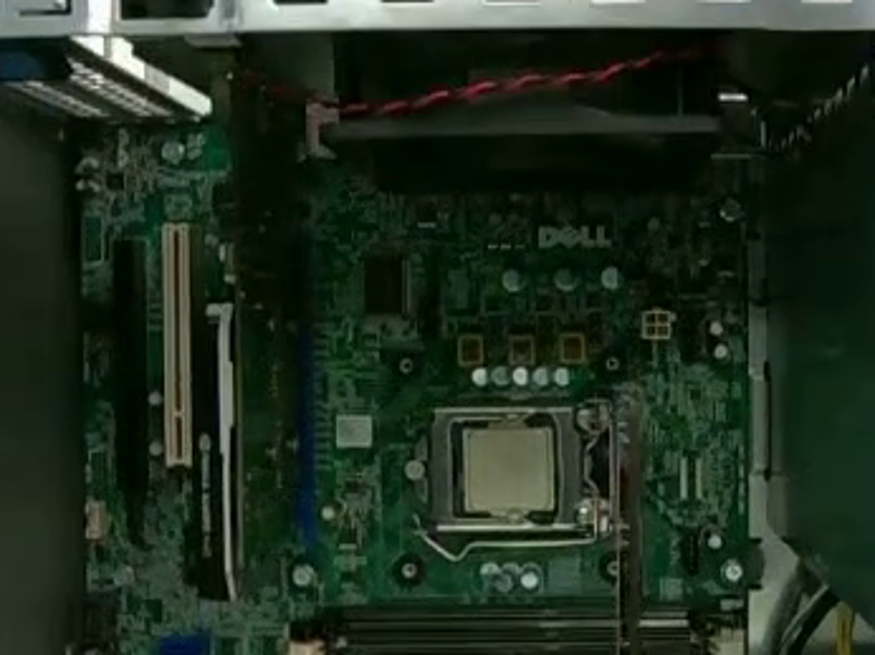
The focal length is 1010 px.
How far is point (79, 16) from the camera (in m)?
0.207
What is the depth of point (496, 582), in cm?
36.0
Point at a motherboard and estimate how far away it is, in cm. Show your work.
Position in the image: (375, 403)
Edge pixels: (87, 455), (749, 455)
Apparent span = 749 - 87 = 662 px
Physical span: about 24.2 cm
Depth = focal length * physical span / apparent span = 1010 * 24.2 / 662 = 36.9 cm
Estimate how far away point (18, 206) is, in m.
0.329
